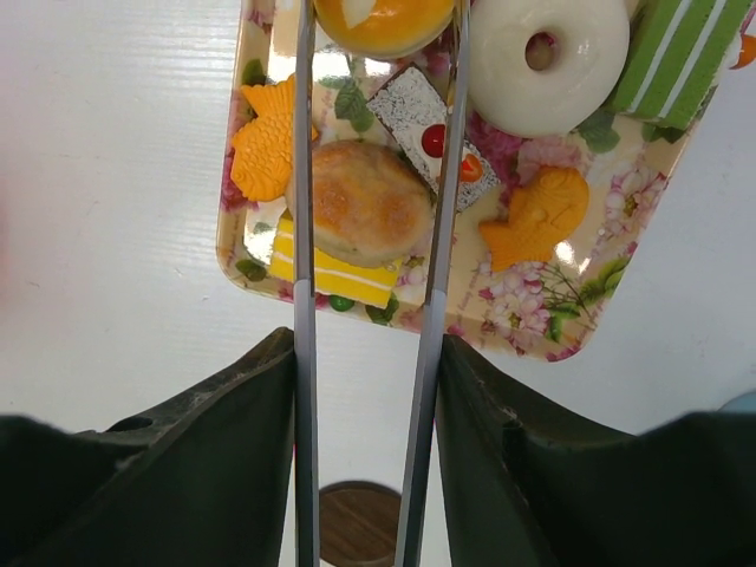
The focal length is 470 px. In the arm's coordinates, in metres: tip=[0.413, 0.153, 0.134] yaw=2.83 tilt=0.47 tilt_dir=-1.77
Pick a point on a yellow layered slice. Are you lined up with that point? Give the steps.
Yellow layered slice: pixel (337, 278)
Where the gripper would land: (376, 269)
Gap right in the image ≈ -0.021 m
Gap up in the image ≈ -0.017 m
Image right, in the arm's axes = (cos(yaw), sin(yaw)) = (cos(2.83), sin(2.83)) = (-0.952, 0.307)
Image up, in the arm's axes = (-sin(yaw), cos(yaw)) = (-0.307, -0.952)
Move = gap right × image right + gap up × image up = -0.021 × (-0.952, 0.307) + (-0.017) × (-0.307, -0.952) = (0.025, 0.010) m
Target = tip + move = (0.413, 0.153) + (0.025, 0.010) = (0.438, 0.163) m
Distance to move = √(0.025² + 0.010²) = 0.027 m
Lined up (within 0.02 m)? 0.027 ≥ 0.02, so no
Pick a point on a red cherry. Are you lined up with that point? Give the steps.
Red cherry: pixel (432, 142)
Where the gripper would land: (376, 269)
Gap right in the image ≈ 0.023 m
Gap up in the image ≈ 0.054 m
Image right, in the arm's axes = (cos(yaw), sin(yaw)) = (cos(2.83), sin(2.83)) = (-0.952, 0.307)
Image up, in the arm's axes = (-sin(yaw), cos(yaw)) = (-0.307, -0.952)
Move = gap right × image right + gap up × image up = 0.023 × (-0.952, 0.307) + 0.054 × (-0.307, -0.952) = (-0.038, -0.044) m
Target = tip + move = (0.413, 0.153) + (-0.038, -0.044) = (0.375, 0.109) m
Distance to move = √((-0.038)² + (-0.044)²) = 0.058 m
Lined up (within 0.02 m)? 0.058 ≥ 0.02, so no
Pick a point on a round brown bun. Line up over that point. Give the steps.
Round brown bun: pixel (366, 203)
Where the gripper would land: (376, 269)
Gap right in the image ≈ -0.004 m
Gap up in the image ≈ 0.028 m
Image right, in the arm's axes = (cos(yaw), sin(yaw)) = (cos(2.83), sin(2.83)) = (-0.952, 0.307)
Image up, in the arm's axes = (-sin(yaw), cos(yaw)) = (-0.307, -0.952)
Move = gap right × image right + gap up × image up = -0.004 × (-0.952, 0.307) + 0.028 × (-0.307, -0.952) = (-0.005, -0.028) m
Target = tip + move = (0.413, 0.153) + (-0.005, -0.028) = (0.408, 0.125) m
Distance to move = √((-0.005)² + (-0.028)²) = 0.028 m
Lined up before the move (within 0.02 m)? 0.028 ≥ 0.02, so no
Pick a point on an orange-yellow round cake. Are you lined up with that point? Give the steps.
Orange-yellow round cake: pixel (384, 18)
Where the gripper would land: (376, 269)
Gap right in the image ≈ 0.003 m
Gap up in the image ≈ 0.095 m
Image right, in the arm's axes = (cos(yaw), sin(yaw)) = (cos(2.83), sin(2.83)) = (-0.952, 0.307)
Image up, in the arm's axes = (-sin(yaw), cos(yaw)) = (-0.307, -0.952)
Move = gap right × image right + gap up × image up = 0.003 × (-0.952, 0.307) + 0.095 × (-0.307, -0.952) = (-0.032, -0.090) m
Target = tip + move = (0.413, 0.153) + (-0.032, -0.090) = (0.381, 0.063) m
Distance to move = √((-0.032)² + (-0.090)²) = 0.096 m
Lined up (within 0.02 m)? 0.096 ≥ 0.02, so no
